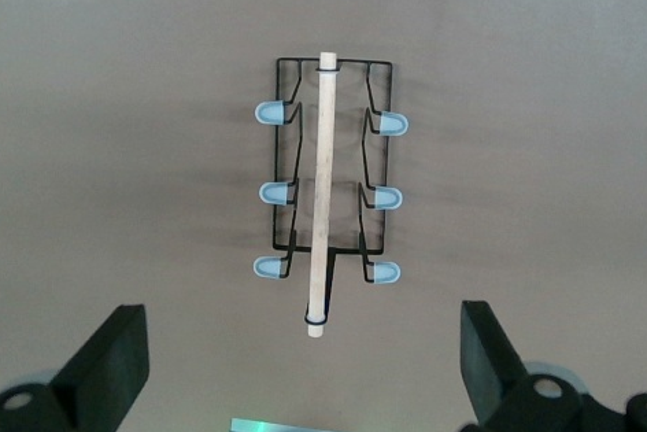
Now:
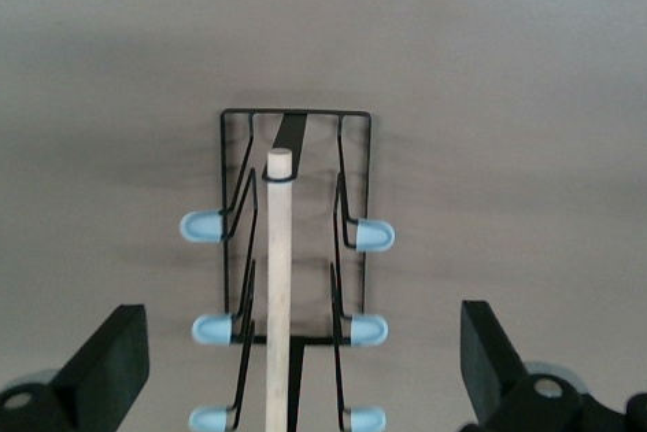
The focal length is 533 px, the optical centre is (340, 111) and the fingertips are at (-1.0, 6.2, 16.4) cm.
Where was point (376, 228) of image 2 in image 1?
[395, 119]
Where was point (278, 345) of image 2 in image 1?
[322, 197]
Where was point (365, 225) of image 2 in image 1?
[387, 116]
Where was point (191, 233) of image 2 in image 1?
[263, 117]
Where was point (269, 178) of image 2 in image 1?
[321, 68]
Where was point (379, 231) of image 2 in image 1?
[397, 120]
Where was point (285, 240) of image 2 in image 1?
[330, 117]
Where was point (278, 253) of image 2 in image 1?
[324, 125]
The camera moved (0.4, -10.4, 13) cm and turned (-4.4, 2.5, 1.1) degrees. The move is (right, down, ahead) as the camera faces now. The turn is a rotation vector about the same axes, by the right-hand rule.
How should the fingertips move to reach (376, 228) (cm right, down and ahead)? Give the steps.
Same point in image 1: (395, 119)
Lens distortion: small
Without the rotation = (395, 119) rotated by (4.4, -2.5, -1.1) degrees = (371, 77)
Disparity in y = 77 - 228 = -151 px
Pixels from centre = 77 - 111 = -34 px
Depth = (focal length · move down - pixels from centre · move ahead) / disparity = (533 · (-10.4) - (-34) · 13) / (-151) = (-5543.2 - (-442)) / (-151) = -5101.2 / (-151) = 33.8 cm
Right of the camera = (x - centre x) · depth / focal length = (376 - 340) · 33.8 / 533 = 2.3 cm
Down from the camera = (y - centre y) · depth / focal length = (228 - 111) · 33.8 / 533 = 7.4 cm
From the fingertips = (right, down, depth) - fingertips = (2.3, 7.4, 33.8) - (-1.0, 6.2, 16.4) = (3.3, 1.2, 17.4) cm
If I closed now, would that point be between the fingertips? no
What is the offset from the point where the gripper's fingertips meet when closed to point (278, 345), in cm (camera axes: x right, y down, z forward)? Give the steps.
Same point in image 1: (322, 197)
Lens distortion: small
Without the rotation = (322, 197) rotated by (4.4, -2.5, -1.1) degrees = (300, 156)
Disparity in y = 156 - 345 = -189 px
Pixels from centre = 156 - 111 = 45 px
Depth = (focal length · move down - pixels from centre · move ahead) / disparity = (533 · (-10.4) - 45 · 13) / (-189) = (-5543.2 - 585) / (-189) = -6128.2 / (-189) = 32.4 cm
Right of the camera = (x - centre x) · depth / focal length = (278 - 340) · 32.4 / 533 = -3.8 cm
Down from the camera = (y - centre y) · depth / focal length = (345 - 111) · 32.4 / 533 = 14.2 cm
From the fingertips = (right, down, depth) - fingertips = (-3.8, 14.2, 32.4) - (-1.0, 6.2, 16.4) = (-2.8, 8.0, 16.0) cm
If I closed now, would that point be between the fingertips? no
